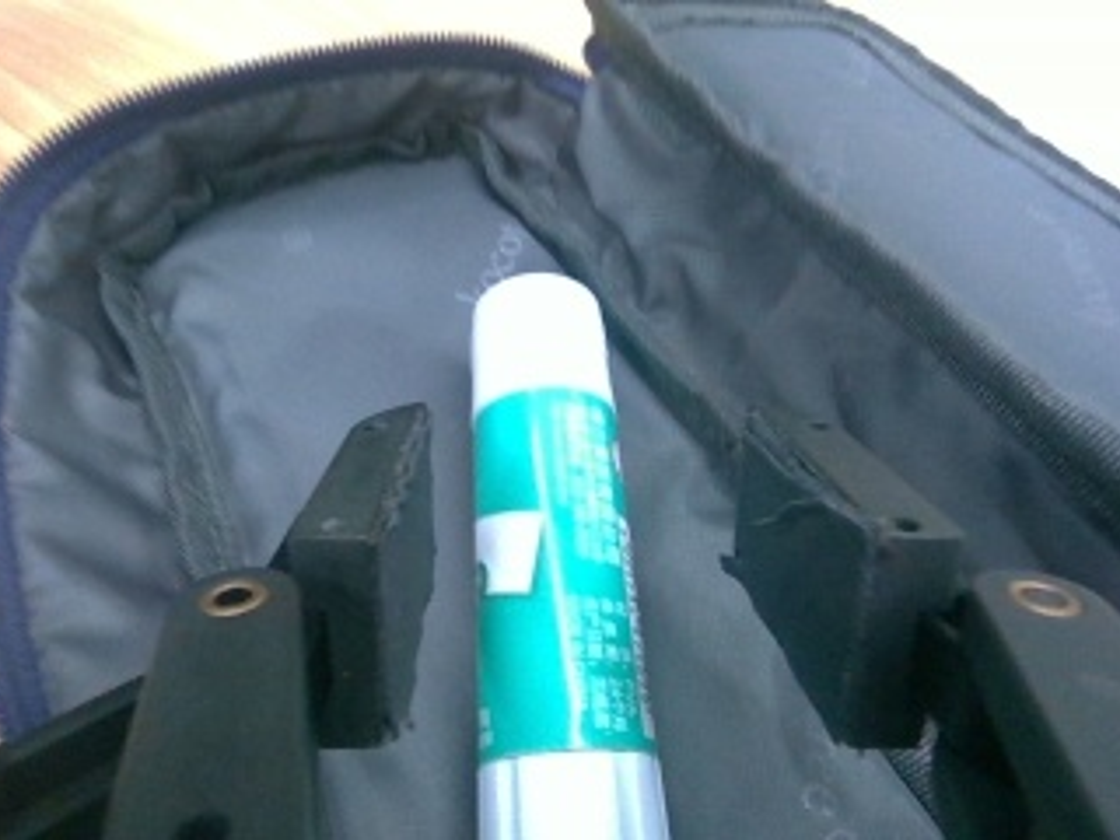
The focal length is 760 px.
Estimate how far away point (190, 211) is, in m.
0.175
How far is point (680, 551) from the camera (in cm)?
13.5
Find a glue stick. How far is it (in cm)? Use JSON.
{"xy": [568, 761], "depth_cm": 9.7}
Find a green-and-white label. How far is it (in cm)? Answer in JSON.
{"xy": [565, 701], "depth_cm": 10.0}
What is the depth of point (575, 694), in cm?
10.1
